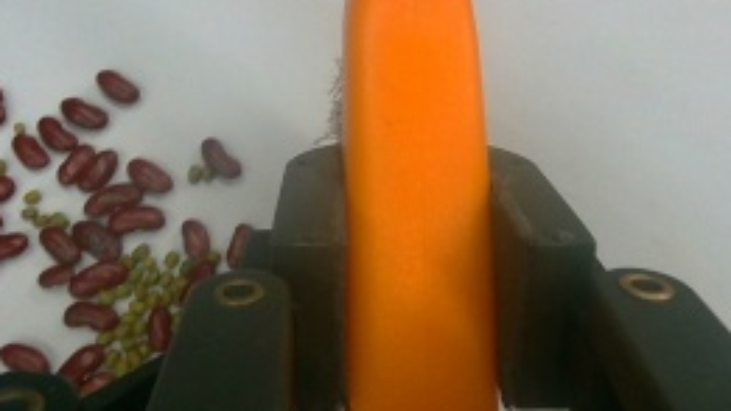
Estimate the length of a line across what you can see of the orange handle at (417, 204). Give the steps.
Physical size ≈ 2.0 cm
Edge pixels: (348, 204), (488, 204)
Size in the image = 488 - 348 = 140 px
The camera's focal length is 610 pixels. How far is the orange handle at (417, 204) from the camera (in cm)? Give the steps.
Distance from the camera = focal length × physical size / size in the image = 610 × 2.0 / 140 = 8.7 cm
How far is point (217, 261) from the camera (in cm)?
19.2
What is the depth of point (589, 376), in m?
0.075
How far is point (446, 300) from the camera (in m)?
0.084
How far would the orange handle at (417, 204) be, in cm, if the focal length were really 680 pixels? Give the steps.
Distance from the camera = focal length × physical size / size in the image = 680 × 2.0 / 140 = 9.7 cm
